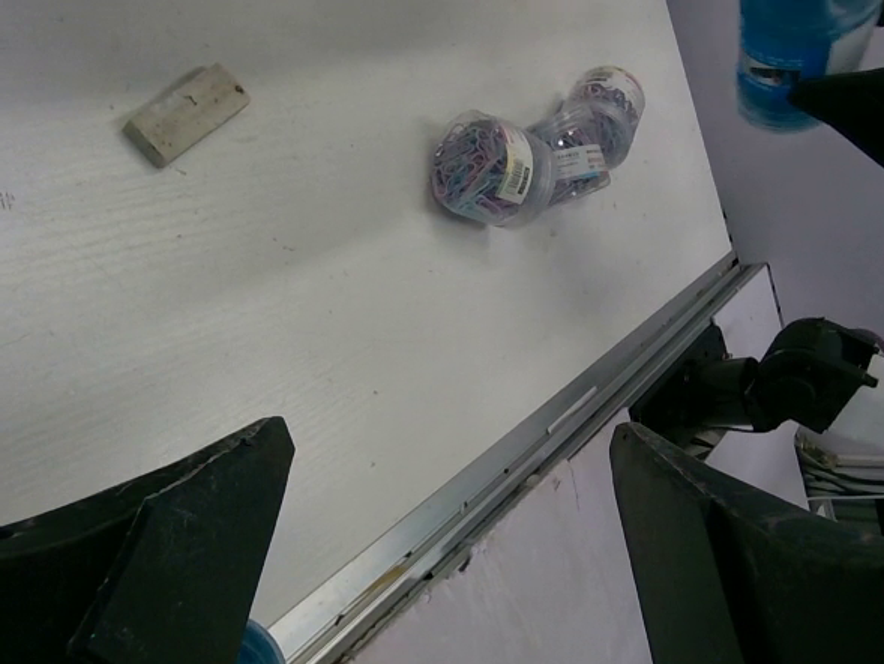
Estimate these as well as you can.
Input: Seen from the reverse side of a transparent slide of this photo, which side of the blue jar near (796,41) is the small pale block near (198,105) on: left or right?
A: left
B: right
Output: B
Input: Suppose the blue jar near (796,41) got nudged directly away from the small pale block near (198,105). Would it move to the left or right in the image?
A: right
B: left
Output: A
